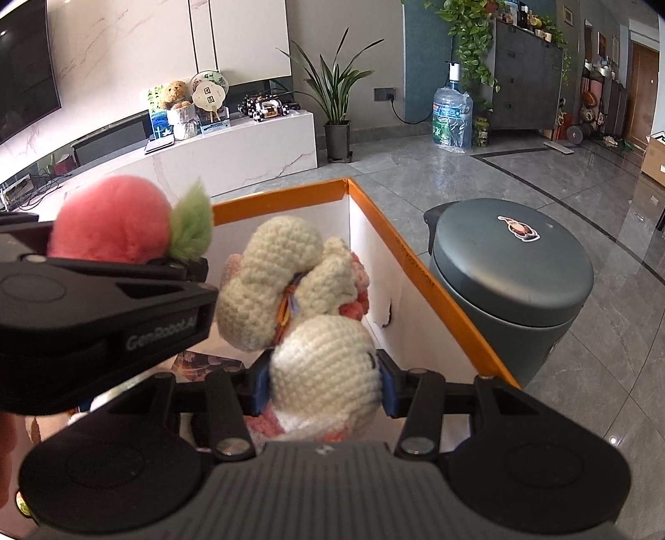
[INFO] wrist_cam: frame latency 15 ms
Question: Estimate the distance that separates the cream crocheted doll near column 323, row 367 and the grey-green round bin near column 512, row 271. (Unit: meters)
Answer: Roughly 0.31m.

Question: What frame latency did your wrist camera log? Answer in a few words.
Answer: 15 ms

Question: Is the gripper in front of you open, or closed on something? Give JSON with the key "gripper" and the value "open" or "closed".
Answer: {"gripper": "closed"}

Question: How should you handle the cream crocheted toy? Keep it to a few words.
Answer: Grip it gently; it's soft.

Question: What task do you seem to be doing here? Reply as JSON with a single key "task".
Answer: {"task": "moving crocheted toys into or out of a box"}

Question: Need to know the nearer one: the surface at column 433, row 187 or the grey-green round bin near column 512, row 271.
Answer: The grey-green round bin near column 512, row 271 is closest.

